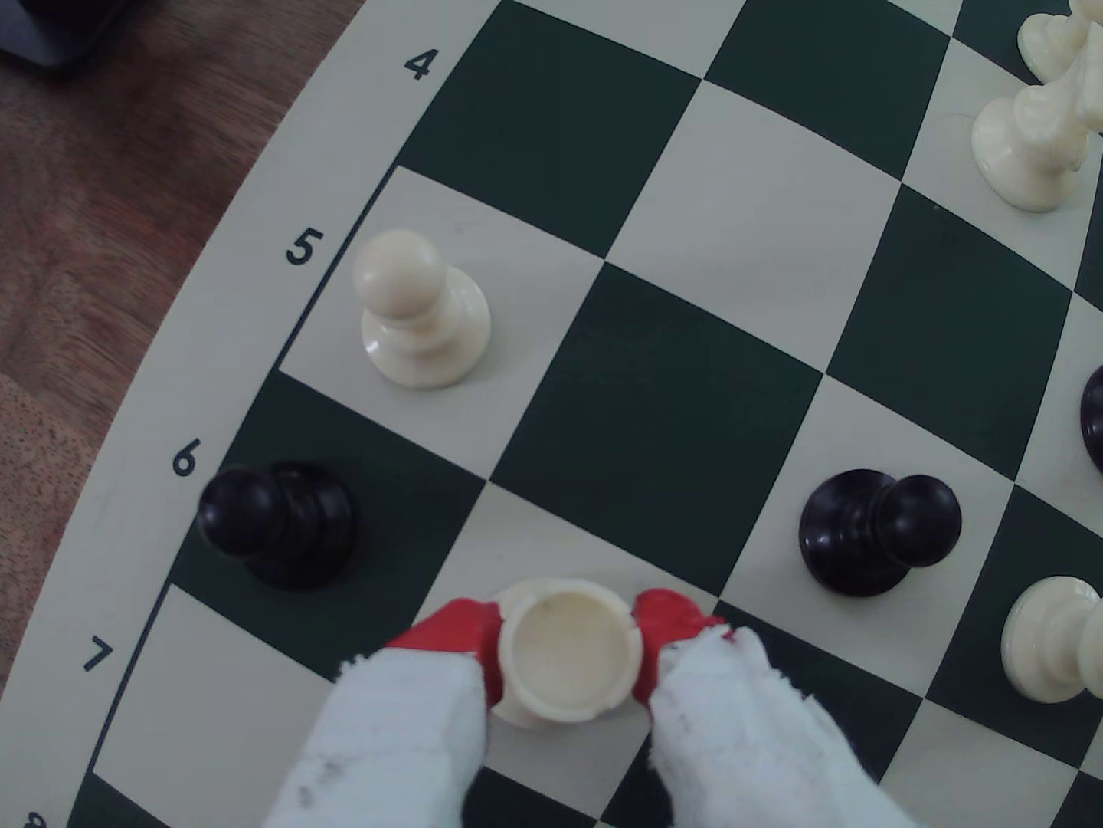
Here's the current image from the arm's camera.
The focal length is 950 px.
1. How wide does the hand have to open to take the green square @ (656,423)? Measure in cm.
It's about 4 cm across.
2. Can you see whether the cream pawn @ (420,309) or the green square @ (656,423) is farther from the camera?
The green square is more distant.
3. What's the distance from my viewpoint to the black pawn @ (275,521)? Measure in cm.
Somewhere near 11 cm.
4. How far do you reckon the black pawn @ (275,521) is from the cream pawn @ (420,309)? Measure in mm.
roughly 32 mm
